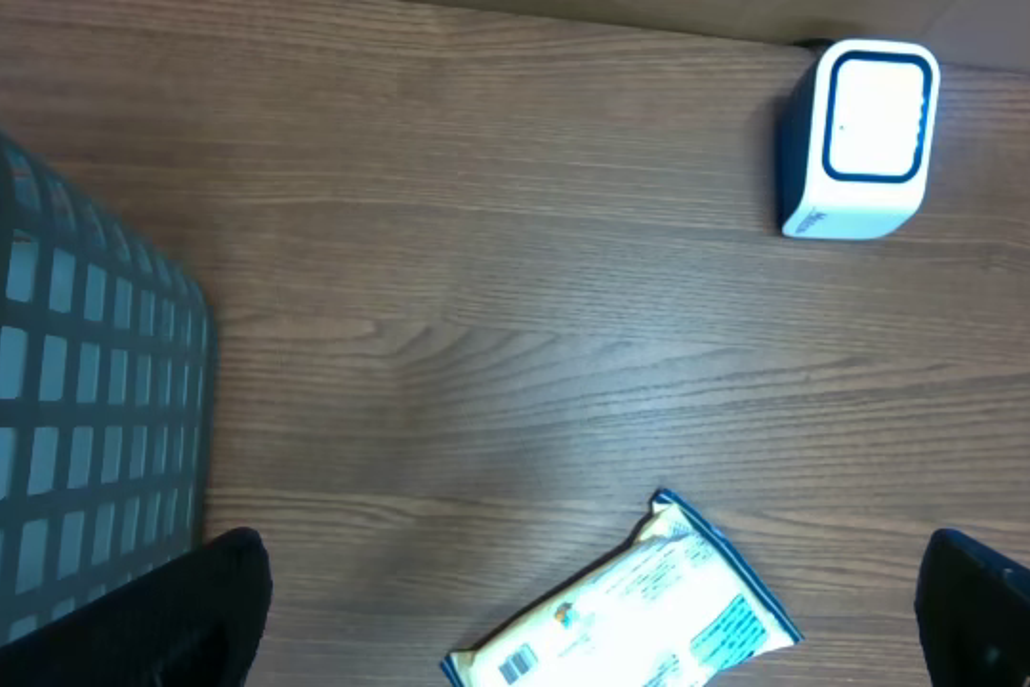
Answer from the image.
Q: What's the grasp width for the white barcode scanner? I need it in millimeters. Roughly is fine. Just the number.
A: 104
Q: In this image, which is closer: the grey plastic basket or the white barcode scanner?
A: grey plastic basket
